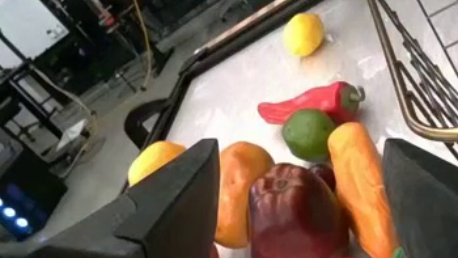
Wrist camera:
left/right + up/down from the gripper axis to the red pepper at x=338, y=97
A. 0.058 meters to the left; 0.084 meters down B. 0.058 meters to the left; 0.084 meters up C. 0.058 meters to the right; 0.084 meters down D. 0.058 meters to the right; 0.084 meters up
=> C
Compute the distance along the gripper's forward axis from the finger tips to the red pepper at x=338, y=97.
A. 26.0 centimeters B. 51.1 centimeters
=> A
